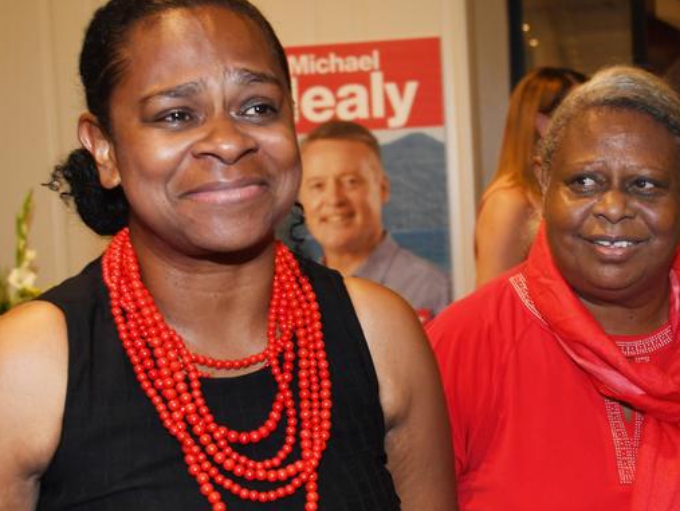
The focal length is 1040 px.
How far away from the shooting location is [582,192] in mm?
1813

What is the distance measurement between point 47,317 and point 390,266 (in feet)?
8.92

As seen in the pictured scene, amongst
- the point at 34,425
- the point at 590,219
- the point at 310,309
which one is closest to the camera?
the point at 34,425

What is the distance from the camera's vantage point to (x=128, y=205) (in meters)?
1.47

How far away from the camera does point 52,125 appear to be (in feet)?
13.3

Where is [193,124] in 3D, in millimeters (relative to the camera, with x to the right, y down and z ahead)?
(-177, -160, 1270)

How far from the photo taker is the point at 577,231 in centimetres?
181

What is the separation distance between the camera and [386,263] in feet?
13.0

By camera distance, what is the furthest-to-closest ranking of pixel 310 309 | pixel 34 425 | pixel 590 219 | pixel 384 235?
1. pixel 384 235
2. pixel 590 219
3. pixel 310 309
4. pixel 34 425

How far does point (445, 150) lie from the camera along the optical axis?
3889 millimetres

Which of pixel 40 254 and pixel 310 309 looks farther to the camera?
pixel 40 254

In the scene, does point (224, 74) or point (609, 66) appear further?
point (609, 66)

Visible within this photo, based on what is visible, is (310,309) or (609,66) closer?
(310,309)

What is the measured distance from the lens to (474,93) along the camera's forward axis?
3.95 m

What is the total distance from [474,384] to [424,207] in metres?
2.17

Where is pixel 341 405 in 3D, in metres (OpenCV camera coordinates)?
(0.00, 0.20, 1.41)

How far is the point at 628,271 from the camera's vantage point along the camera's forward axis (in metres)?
1.78

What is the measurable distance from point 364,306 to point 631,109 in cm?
65

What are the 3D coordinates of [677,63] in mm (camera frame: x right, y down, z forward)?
(1009, -573, 3074)

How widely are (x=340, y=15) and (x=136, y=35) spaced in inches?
107

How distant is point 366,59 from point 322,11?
9.9 inches

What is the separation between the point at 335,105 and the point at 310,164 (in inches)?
9.7

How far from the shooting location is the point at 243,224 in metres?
1.29
